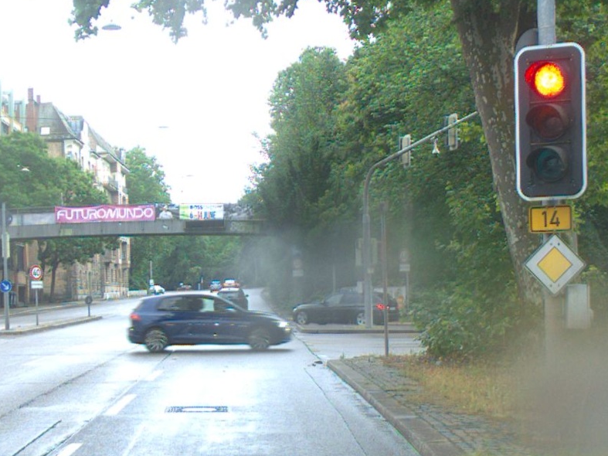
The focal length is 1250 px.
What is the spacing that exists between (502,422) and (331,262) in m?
48.9

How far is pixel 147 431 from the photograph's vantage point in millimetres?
13625

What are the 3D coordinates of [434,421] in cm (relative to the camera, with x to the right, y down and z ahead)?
(137, 194, 1310)

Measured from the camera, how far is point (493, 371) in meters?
19.6

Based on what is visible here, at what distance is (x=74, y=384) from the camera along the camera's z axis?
20.7 meters

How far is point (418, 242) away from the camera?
63.3 metres

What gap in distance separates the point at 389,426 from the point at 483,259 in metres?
11.3

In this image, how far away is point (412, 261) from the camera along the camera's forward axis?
5547 centimetres

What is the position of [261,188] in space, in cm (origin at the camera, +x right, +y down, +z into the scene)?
(-228, -198, 6709)

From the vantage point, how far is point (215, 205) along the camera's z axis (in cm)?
7639

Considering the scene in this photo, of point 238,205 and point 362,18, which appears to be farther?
point 238,205

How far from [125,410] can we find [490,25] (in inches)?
490

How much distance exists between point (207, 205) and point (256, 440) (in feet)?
210

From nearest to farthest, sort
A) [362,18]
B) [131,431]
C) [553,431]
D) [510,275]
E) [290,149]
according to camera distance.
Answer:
[553,431]
[131,431]
[362,18]
[510,275]
[290,149]

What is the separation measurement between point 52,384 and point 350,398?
5.99 metres

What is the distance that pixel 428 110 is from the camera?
56.5m

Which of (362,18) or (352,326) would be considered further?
(352,326)

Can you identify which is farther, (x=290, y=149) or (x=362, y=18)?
(x=290, y=149)

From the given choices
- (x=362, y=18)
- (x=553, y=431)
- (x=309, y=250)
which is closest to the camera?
(x=553, y=431)

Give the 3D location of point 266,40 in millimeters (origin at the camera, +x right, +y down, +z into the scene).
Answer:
(-899, -4232, 29857)

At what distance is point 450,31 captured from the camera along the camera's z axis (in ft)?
81.4

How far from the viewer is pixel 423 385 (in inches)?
701

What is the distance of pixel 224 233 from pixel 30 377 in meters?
53.7
